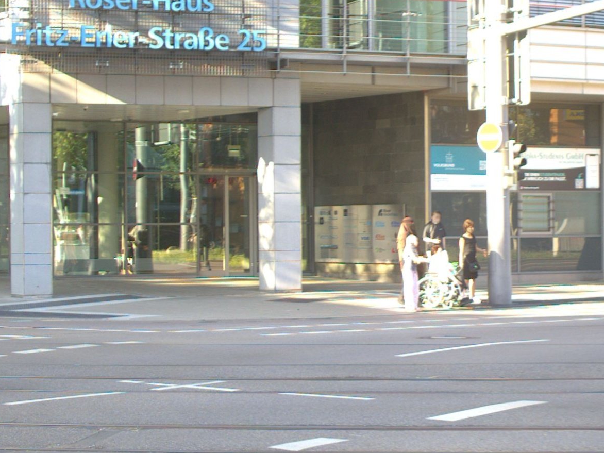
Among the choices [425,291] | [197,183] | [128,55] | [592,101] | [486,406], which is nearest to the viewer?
[486,406]

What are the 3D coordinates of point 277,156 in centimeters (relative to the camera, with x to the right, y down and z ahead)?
(-53, -147, 3747)

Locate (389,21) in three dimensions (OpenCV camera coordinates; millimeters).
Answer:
(1891, -4420, 38316)

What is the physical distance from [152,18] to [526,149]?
308 inches

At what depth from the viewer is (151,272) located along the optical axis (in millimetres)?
41368

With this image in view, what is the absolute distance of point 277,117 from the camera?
37497mm

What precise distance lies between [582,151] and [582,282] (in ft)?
11.5

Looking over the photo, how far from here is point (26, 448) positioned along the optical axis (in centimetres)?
1132

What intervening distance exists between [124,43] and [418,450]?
24.2 metres

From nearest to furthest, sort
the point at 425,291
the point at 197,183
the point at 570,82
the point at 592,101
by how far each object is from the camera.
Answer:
the point at 425,291
the point at 570,82
the point at 592,101
the point at 197,183

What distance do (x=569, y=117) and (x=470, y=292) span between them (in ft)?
29.4

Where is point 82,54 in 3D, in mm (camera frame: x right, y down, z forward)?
(-4433, -3441, 35675)

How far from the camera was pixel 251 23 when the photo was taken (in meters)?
36.8

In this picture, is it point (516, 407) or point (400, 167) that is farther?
point (400, 167)

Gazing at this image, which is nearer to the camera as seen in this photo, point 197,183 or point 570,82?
point 570,82

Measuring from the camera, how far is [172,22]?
36.3 metres

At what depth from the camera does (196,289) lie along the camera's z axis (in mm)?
37250

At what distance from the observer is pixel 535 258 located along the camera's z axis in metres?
41.0

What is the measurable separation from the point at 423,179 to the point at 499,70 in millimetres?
4785

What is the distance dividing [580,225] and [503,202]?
89.9 inches

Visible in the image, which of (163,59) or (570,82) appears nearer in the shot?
(163,59)

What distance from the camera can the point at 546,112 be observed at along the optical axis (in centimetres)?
4119

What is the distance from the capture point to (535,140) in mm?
40971
